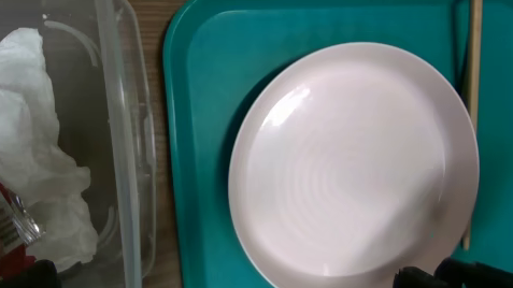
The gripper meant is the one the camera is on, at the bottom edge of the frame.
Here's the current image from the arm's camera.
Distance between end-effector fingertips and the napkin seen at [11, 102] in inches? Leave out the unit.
6.2

